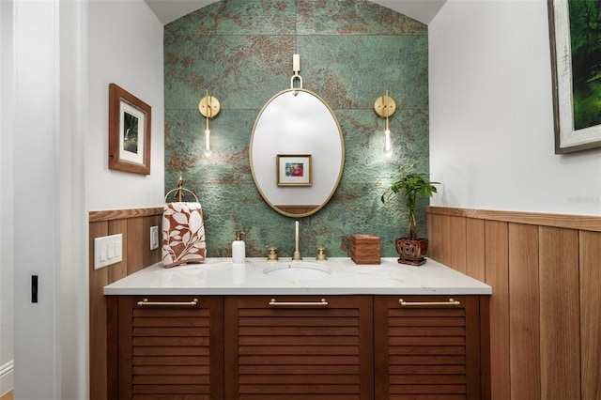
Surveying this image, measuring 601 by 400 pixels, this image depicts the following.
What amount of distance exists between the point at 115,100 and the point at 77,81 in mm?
225

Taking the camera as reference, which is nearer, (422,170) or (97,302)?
(97,302)

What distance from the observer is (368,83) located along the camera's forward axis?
6.27ft

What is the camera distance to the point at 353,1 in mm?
1920

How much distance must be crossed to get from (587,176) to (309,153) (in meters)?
1.29

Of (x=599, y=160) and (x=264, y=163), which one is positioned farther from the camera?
(x=264, y=163)

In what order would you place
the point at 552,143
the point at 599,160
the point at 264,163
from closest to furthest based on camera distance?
the point at 599,160 → the point at 552,143 → the point at 264,163

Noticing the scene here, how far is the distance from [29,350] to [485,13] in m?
2.22

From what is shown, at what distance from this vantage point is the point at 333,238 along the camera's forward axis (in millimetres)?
1919

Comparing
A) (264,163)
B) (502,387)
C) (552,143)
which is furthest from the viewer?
(264,163)

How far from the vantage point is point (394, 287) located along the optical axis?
4.16ft

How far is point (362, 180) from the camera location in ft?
6.29

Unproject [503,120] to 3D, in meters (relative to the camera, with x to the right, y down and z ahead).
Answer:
(0.81, -0.32, 1.24)

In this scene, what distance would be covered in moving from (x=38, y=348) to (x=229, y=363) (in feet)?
2.20

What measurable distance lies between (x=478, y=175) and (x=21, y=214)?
182 cm

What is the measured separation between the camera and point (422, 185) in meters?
1.68

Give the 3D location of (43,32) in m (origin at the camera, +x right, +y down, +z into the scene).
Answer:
(-0.90, -0.59, 1.09)

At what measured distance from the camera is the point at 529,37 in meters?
1.10

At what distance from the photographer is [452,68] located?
1.65 m

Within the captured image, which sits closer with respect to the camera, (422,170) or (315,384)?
(315,384)

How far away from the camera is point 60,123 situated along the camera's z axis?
109 centimetres

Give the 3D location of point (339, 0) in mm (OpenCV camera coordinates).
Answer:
(240, -1229, 1917)

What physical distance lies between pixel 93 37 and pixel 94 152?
470 mm
